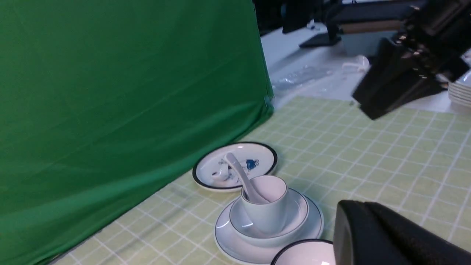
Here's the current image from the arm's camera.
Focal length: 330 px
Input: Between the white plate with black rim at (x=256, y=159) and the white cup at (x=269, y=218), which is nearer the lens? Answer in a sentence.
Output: Comparing the white cup at (x=269, y=218) with the white plate with black rim at (x=256, y=159), the nearer to the camera is the white cup.
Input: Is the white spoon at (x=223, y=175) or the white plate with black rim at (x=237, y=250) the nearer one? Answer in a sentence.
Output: In the comparison between the white spoon at (x=223, y=175) and the white plate with black rim at (x=237, y=250), the closer to the camera is the white plate with black rim.
